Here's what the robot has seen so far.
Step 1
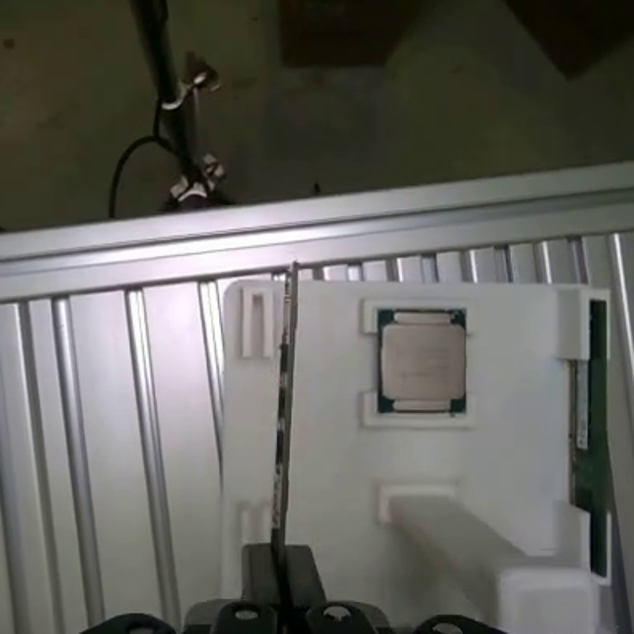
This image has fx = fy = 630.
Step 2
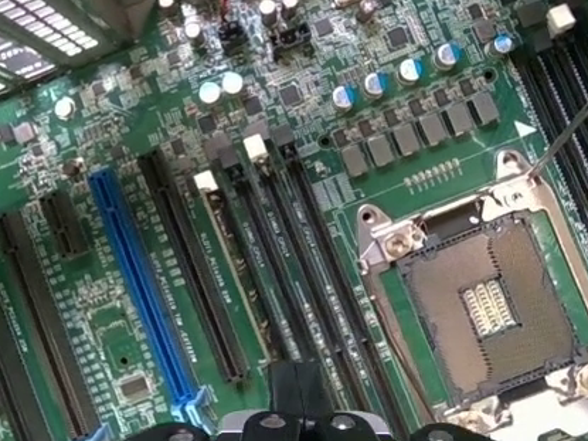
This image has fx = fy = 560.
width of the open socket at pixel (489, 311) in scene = 2.0 inches
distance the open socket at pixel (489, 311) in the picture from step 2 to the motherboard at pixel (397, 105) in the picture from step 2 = 3.3 inches
